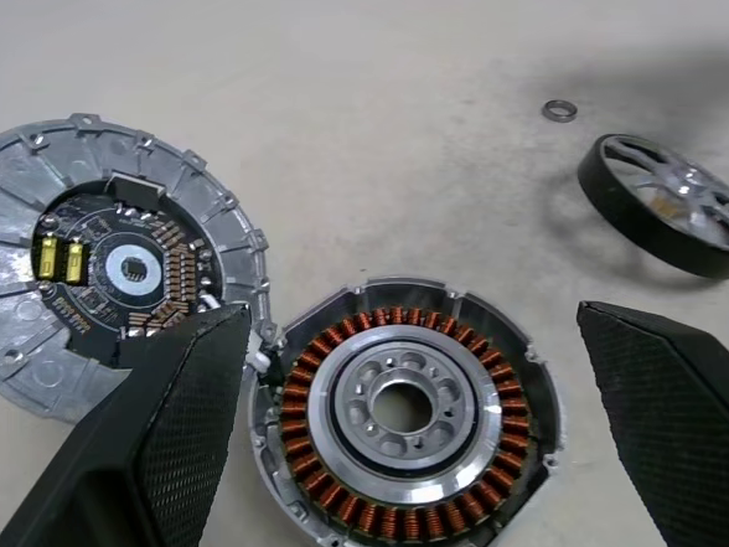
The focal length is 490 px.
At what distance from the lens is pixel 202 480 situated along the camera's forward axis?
0.247 feet

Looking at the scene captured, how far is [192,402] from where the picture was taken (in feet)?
0.235

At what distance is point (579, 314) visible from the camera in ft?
0.342

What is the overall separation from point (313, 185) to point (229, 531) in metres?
0.151

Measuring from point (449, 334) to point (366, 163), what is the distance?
0.116 metres

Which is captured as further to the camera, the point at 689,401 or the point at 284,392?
the point at 284,392

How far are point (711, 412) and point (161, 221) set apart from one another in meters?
0.136

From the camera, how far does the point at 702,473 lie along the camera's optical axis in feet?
0.217

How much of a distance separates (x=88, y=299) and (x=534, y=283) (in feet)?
0.544

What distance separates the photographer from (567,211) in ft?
0.775

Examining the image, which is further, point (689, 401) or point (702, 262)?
point (702, 262)

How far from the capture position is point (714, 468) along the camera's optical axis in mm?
64

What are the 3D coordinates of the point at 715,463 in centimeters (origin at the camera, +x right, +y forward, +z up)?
(4.6, 6.4, -2.5)

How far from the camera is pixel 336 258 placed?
20.6 centimetres

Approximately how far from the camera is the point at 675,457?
72 mm

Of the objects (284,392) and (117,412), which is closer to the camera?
(117,412)

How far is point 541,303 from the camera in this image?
201 mm

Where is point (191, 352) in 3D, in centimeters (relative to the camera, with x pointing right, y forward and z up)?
(-2.6, 7.3, -1.2)

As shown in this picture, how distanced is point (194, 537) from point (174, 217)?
0.321 feet

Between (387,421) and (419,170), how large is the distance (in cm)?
14.0

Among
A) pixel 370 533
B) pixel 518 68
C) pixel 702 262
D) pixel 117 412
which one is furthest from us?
pixel 518 68

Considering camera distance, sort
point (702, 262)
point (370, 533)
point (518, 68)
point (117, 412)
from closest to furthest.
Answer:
point (117, 412), point (370, 533), point (702, 262), point (518, 68)

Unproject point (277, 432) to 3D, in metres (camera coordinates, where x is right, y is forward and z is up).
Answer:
(-0.026, 0.146, -0.048)
